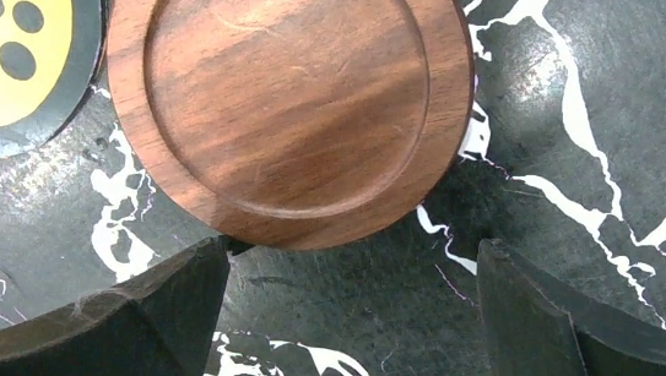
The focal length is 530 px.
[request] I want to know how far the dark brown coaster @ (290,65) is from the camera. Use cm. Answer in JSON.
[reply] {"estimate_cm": 13.0}
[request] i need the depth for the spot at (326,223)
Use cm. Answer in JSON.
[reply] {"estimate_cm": 14.2}
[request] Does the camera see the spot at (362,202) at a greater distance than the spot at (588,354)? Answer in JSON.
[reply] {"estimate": true}
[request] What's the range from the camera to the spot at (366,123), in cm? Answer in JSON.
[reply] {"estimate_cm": 13.3}
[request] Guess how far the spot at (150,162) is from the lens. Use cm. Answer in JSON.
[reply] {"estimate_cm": 14.3}
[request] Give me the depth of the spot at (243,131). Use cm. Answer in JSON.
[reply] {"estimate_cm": 13.8}
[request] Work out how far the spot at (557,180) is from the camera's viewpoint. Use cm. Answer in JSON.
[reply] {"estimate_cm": 13.9}
